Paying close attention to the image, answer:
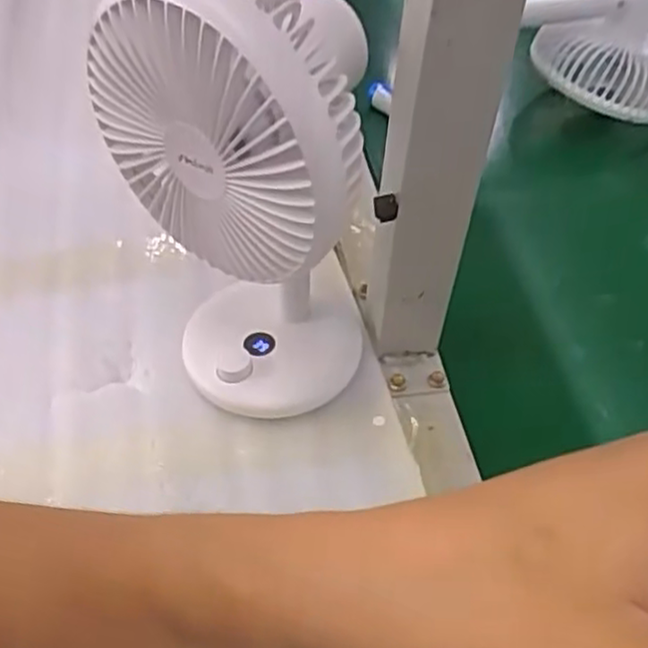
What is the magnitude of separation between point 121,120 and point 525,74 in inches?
20.12

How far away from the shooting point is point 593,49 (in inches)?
24.97

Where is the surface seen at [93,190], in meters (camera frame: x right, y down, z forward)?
(-0.238, -0.126, 0.746)

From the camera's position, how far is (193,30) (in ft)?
0.923

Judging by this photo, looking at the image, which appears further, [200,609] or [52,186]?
[52,186]

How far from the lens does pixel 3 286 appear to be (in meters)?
0.502

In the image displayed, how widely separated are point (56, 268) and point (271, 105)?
0.292 m

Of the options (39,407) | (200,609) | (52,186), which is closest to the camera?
(200,609)

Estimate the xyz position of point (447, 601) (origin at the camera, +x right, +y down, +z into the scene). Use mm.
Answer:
(25, 57, 135)

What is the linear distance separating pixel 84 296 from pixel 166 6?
0.257 m

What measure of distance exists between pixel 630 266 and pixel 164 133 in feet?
1.205

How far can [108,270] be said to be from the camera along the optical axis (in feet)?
1.686

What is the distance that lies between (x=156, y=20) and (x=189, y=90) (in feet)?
0.082

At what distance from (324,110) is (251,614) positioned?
0.625 feet

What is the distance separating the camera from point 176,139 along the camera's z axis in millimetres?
317

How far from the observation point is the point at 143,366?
45.5 centimetres

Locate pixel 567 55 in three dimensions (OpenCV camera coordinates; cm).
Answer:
(18.6, -19.6, 64.9)

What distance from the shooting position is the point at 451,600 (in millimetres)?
135

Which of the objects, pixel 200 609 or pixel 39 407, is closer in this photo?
pixel 200 609

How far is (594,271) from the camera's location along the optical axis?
1.796ft

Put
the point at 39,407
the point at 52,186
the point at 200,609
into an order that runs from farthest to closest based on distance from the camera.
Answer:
the point at 52,186 > the point at 39,407 > the point at 200,609

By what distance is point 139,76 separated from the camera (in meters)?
0.309
